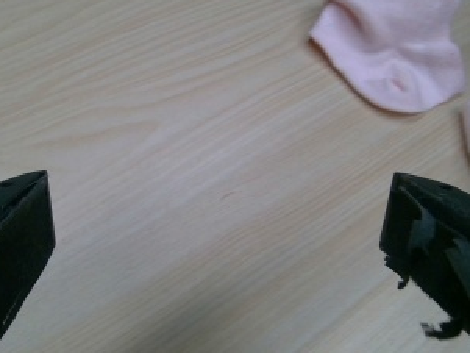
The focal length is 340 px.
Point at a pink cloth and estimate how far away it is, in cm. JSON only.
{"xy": [380, 32], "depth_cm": 22.3}
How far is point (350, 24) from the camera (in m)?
0.23
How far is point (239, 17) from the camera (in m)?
0.26
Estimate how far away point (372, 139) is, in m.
0.20
